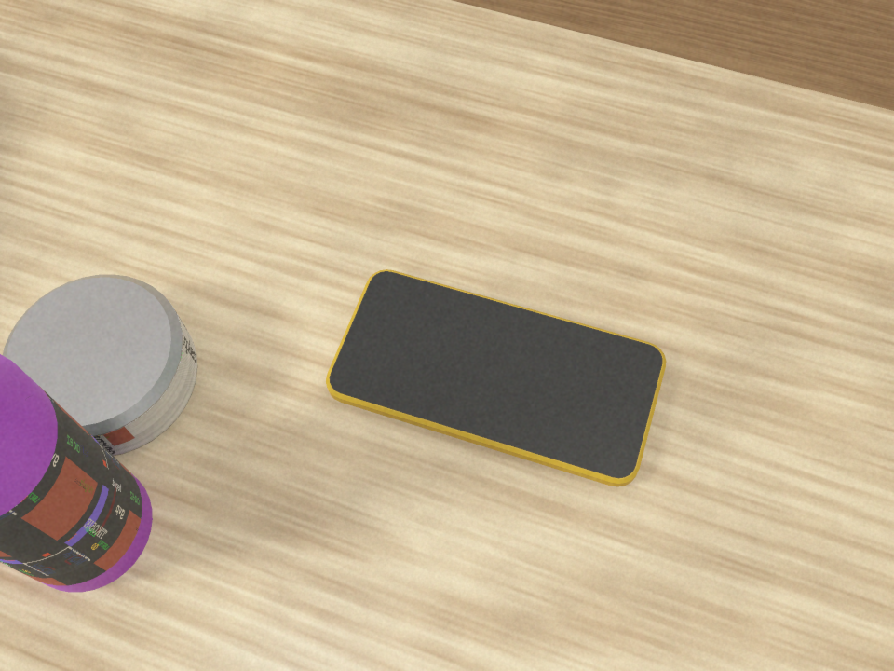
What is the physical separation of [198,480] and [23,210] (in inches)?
7.64

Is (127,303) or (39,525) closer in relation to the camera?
(39,525)

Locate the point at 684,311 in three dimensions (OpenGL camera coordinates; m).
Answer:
(0.121, 0.012, -0.471)

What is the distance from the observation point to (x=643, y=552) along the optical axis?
0.417 m

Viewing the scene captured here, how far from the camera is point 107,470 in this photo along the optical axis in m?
0.380

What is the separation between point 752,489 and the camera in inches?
16.86

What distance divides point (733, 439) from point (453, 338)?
142 mm

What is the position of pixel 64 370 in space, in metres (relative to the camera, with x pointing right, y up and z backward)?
(-0.176, -0.016, -0.427)

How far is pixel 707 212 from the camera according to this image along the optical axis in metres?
0.497

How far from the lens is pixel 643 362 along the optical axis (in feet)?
1.475

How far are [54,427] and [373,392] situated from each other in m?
0.156

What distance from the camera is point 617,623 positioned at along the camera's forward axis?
0.403m

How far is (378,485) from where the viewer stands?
17.12 inches

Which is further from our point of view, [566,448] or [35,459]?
[566,448]

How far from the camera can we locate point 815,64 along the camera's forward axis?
61.96 inches

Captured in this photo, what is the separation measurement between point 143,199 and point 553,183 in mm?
226

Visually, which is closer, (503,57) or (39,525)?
(39,525)
